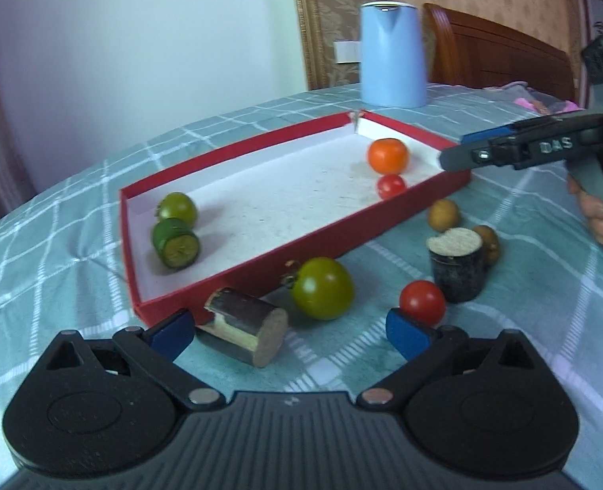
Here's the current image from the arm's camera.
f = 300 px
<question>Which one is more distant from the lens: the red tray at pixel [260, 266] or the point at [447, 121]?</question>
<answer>the point at [447, 121]</answer>
